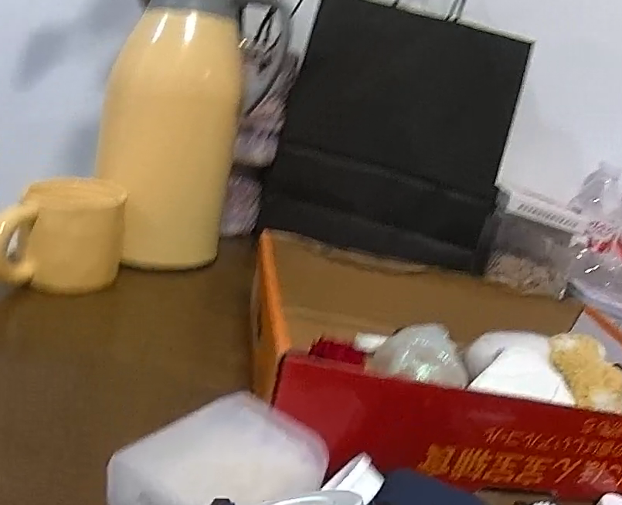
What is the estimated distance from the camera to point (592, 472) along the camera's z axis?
308 millimetres

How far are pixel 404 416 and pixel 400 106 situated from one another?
446 millimetres

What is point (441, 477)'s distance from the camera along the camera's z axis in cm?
29.4

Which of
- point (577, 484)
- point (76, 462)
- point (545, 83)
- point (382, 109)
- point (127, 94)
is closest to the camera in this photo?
point (76, 462)

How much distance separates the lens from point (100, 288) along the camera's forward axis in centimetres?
47.0

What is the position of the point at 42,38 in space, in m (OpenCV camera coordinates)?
(-0.402, -0.351, 0.777)

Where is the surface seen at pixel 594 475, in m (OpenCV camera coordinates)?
(0.180, 0.131, 0.309)

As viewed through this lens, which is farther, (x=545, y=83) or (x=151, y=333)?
(x=545, y=83)

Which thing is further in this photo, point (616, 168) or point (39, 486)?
point (616, 168)

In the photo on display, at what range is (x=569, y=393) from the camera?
37.6cm

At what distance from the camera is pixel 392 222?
0.666 m

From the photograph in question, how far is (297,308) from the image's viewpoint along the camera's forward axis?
49.5 cm

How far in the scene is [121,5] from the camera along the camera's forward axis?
75.3 centimetres

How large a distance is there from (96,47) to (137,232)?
1.349 ft

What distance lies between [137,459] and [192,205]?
1.161 feet

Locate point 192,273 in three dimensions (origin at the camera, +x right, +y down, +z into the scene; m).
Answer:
(-0.114, 0.019, 0.548)

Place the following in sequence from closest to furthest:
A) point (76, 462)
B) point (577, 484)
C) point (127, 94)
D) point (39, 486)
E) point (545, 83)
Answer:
point (39, 486)
point (76, 462)
point (577, 484)
point (127, 94)
point (545, 83)

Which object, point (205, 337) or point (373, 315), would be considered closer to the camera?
point (205, 337)

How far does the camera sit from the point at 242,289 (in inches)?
21.09

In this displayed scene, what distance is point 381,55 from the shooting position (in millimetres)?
634

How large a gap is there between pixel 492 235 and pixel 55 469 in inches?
22.05

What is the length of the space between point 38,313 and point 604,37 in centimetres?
75.0

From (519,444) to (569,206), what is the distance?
0.534 m
